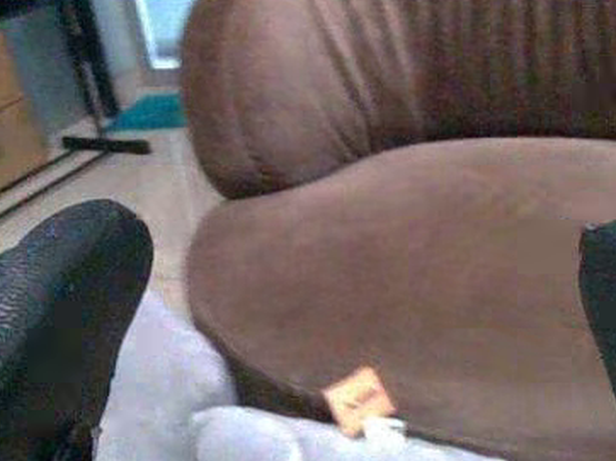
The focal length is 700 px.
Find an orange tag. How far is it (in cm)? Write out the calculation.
Location: (358, 397)
Endpoints: (334, 415), (383, 387)
Apparent span = √((383 − 334)² + (415 − 387)²) = 56 px
True span ≈ 4.6 cm
Depth = focal length × true span / apparent span = 700 × 4.6 / 56 = 57.5 cm
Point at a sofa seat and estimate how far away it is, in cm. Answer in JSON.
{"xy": [422, 264], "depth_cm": 64.9}
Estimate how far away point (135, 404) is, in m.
0.663
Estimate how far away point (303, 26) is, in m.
0.898
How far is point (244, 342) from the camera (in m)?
0.672
